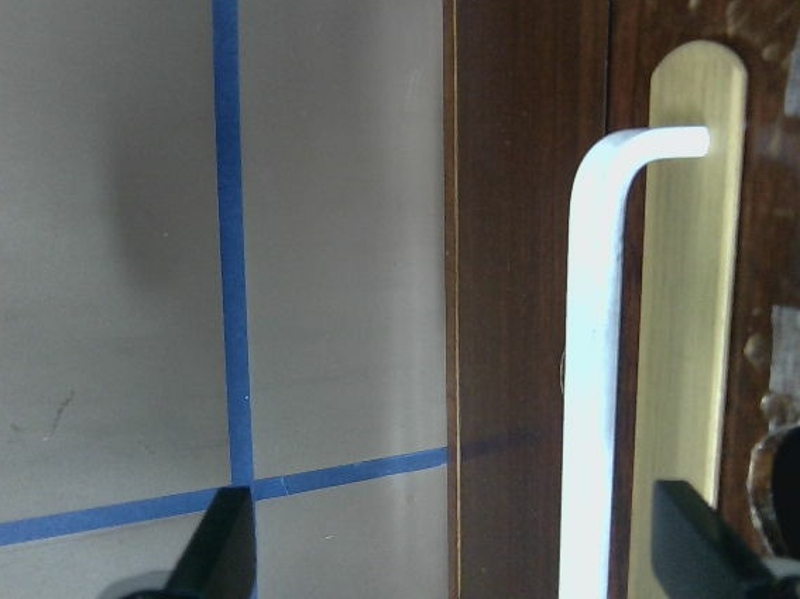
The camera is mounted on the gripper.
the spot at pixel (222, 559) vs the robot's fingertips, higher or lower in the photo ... lower
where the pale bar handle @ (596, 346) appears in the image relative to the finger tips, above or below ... above
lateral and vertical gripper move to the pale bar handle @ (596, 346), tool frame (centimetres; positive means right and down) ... 3.7, -3.7
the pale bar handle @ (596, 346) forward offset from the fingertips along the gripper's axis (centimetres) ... 0.6
